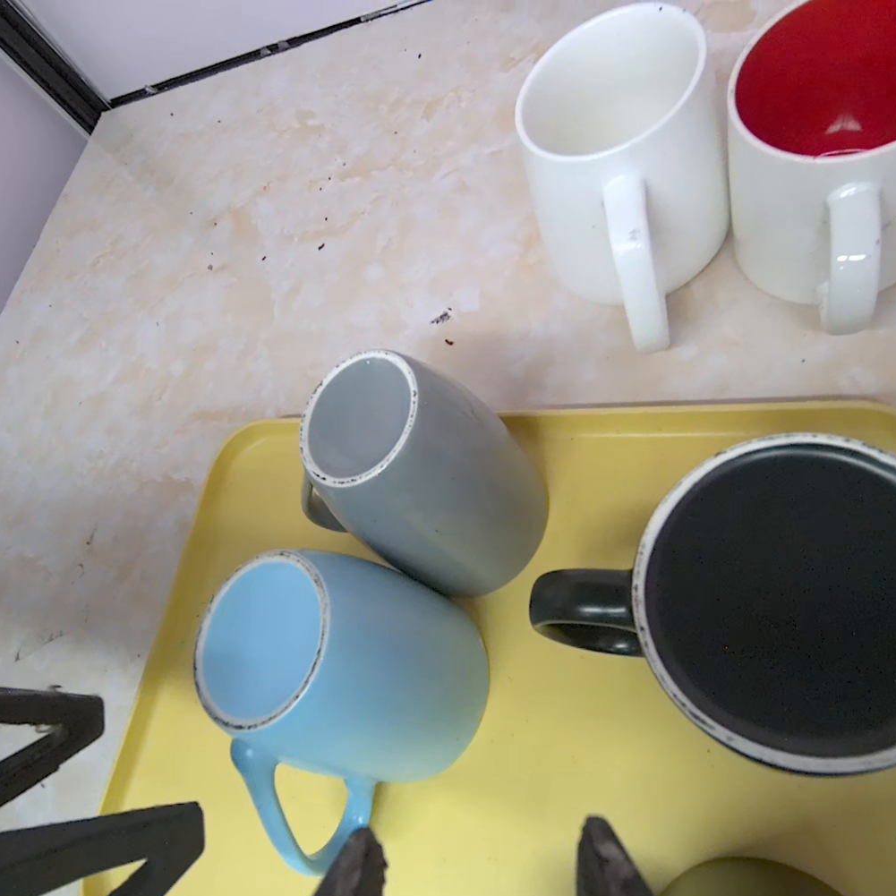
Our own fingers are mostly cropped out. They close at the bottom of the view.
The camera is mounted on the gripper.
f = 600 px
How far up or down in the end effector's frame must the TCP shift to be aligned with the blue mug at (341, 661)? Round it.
0.04 metres down

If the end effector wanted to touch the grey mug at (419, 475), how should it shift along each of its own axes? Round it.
0.02 metres left; 0.00 metres up; 0.14 metres forward

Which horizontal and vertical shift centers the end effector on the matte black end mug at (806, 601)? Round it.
0.08 metres right; 0.00 metres up

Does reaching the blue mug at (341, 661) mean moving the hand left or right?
left

